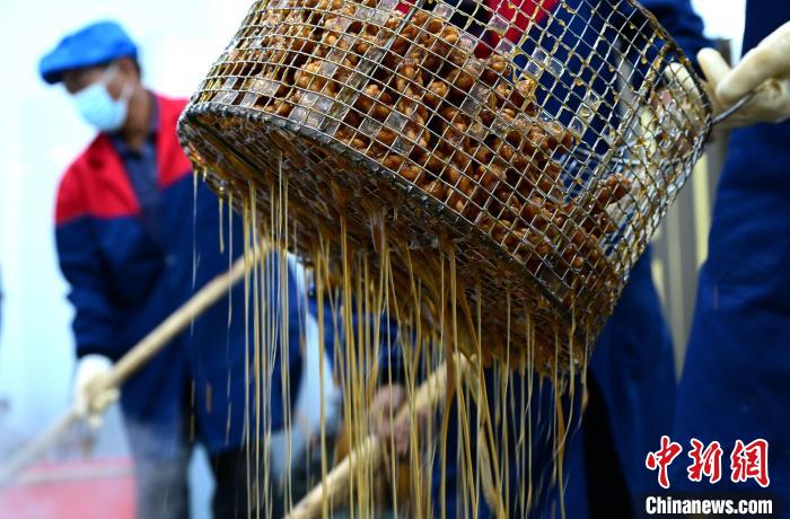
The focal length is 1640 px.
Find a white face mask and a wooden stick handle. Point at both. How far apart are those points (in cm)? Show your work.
White face mask: pixel (104, 104), depth ≈ 448.3 cm
Wooden stick handle: pixel (177, 322), depth ≈ 413.3 cm
Gap across the image ≈ 63.0 cm
Depth gap = 448.3 − 413.3 = 35.0 cm
Distance = √(gap across the image² + depth gap²) = √(63.0² + 35.0²) = 72.1 cm
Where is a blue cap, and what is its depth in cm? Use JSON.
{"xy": [87, 50], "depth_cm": 453.5}
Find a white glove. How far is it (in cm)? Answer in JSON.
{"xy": [93, 388], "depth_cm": 436.7}
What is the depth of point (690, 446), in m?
3.17
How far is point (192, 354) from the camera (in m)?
4.10
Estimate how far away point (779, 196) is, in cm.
315.2
